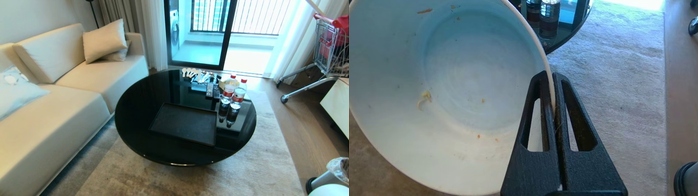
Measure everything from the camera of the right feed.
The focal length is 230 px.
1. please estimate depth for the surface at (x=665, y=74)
I'd say 114.7 centimeters.
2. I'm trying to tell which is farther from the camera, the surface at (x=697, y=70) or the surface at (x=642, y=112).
The more distant is the surface at (x=697, y=70).
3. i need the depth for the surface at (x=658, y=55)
123.3 centimeters from the camera.
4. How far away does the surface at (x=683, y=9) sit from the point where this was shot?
The camera is 155.1 centimeters from the surface at (x=683, y=9).
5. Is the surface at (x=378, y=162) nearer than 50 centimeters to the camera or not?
No.
